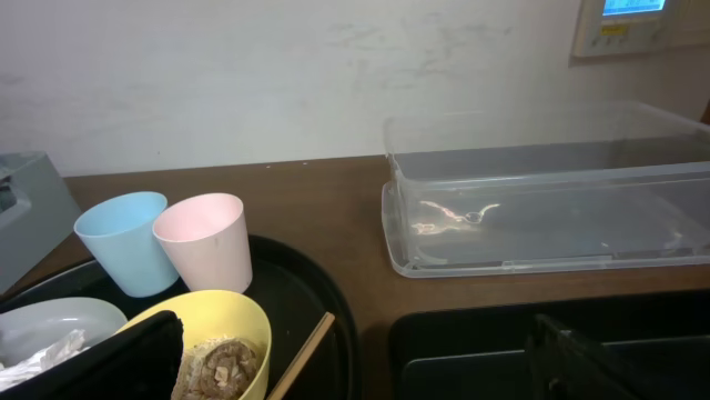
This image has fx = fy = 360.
Input: To centre the blue cup near (112, 242) in the photo, should the camera be panned right or left? Format: JSON
Output: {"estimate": "left"}
Input: If a hand at the photo's centre retreats from the yellow bowl near (217, 312), does it go left or right? Format: JSON
Output: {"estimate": "right"}
Input: Pushing it away from the image centre, which direction does the yellow bowl near (217, 312) go: left or right? Format: JSON
Output: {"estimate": "left"}
